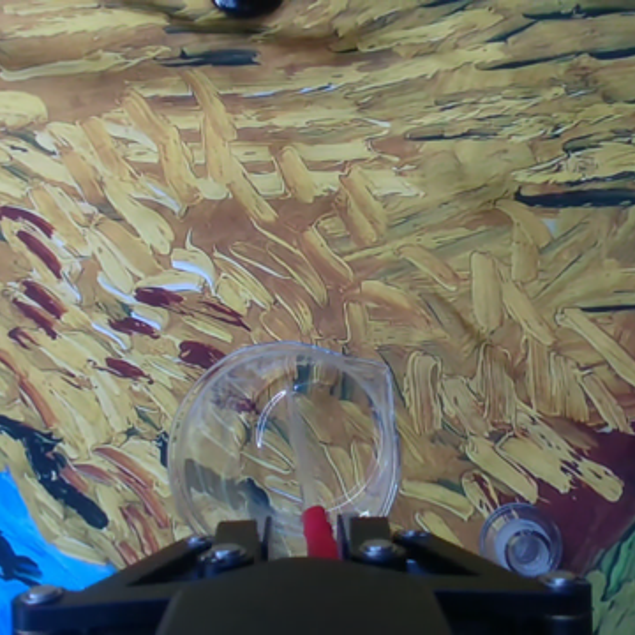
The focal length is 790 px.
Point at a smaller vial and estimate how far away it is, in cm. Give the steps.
Position in the image: (519, 538)
Opposite edges: (486, 520), (560, 557)
Size in the image = √((560 − 486)² + (557 − 520)²) = 83 px
Real size ≈ 3.8 cm
Depth = focal length × real size ÷ size in the image = 790 × 3.8 ÷ 83 = 36.2 cm
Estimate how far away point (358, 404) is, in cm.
39.5
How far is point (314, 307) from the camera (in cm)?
40.4
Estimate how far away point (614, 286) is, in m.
0.390
